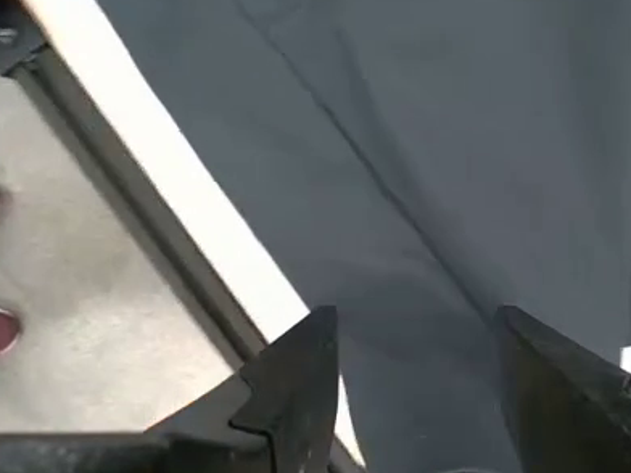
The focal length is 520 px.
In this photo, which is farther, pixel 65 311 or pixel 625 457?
pixel 65 311

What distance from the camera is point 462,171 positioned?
0.205 m

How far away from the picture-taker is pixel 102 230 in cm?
101.6

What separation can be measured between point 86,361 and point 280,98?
3.293 feet

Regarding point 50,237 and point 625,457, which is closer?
point 625,457

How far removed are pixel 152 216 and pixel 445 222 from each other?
123 millimetres

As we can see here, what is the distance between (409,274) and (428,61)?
3.36 inches

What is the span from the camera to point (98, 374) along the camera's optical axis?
1070mm

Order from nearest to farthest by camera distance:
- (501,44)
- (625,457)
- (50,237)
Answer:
1. (625,457)
2. (501,44)
3. (50,237)

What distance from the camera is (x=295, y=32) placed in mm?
209

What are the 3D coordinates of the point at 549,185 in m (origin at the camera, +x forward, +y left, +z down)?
(0.204, -0.096, -0.021)

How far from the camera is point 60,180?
3.297ft

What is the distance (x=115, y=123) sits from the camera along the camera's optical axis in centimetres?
22.4

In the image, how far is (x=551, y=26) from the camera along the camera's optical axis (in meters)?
0.197

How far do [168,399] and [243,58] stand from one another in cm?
98.0

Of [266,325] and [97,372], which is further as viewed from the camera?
[97,372]

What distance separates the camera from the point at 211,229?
229 millimetres

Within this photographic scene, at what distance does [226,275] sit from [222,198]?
3.4cm

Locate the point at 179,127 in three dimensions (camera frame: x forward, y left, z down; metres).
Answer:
(0.221, 0.055, -0.045)

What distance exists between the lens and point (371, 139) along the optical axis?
0.208 metres

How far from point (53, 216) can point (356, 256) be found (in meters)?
0.951

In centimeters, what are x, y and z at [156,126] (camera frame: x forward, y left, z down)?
(22.3, 6.5, -4.6)

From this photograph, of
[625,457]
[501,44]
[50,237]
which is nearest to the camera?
[625,457]
